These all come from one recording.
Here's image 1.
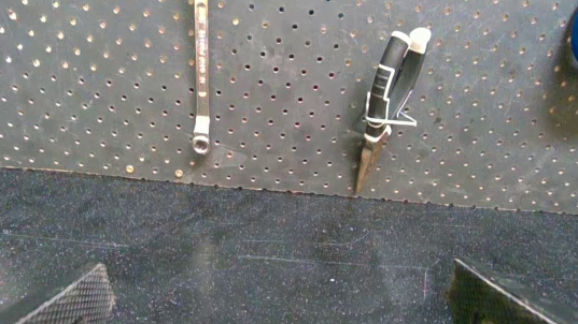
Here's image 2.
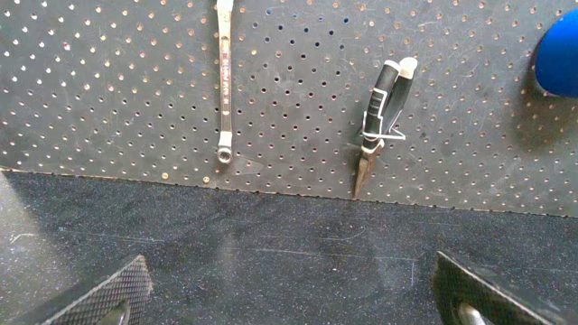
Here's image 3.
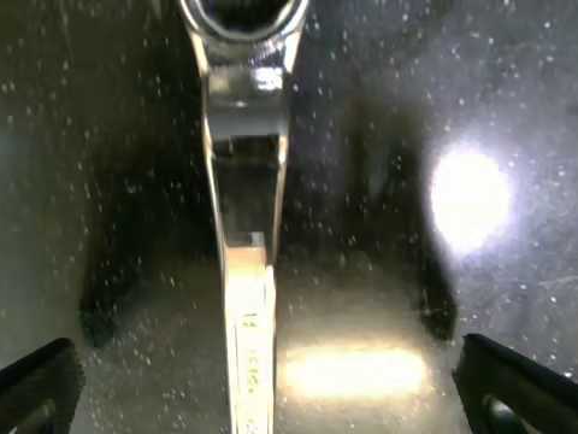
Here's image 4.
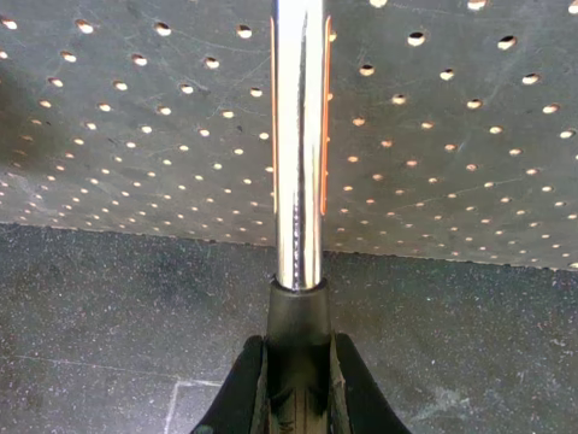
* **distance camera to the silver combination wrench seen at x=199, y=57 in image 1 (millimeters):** 308
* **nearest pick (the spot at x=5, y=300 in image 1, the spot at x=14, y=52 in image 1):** spot at x=5, y=300 in image 1
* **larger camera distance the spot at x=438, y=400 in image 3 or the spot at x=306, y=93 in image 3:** spot at x=438, y=400 in image 3
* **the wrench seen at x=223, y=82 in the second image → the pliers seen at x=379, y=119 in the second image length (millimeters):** 170
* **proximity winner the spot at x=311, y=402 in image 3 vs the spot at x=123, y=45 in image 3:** spot at x=123, y=45 in image 3
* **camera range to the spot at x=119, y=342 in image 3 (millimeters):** 98
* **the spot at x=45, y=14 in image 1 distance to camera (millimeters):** 291
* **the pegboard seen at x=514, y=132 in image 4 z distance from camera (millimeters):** 157
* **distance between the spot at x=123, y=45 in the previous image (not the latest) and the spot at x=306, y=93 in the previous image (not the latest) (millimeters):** 38
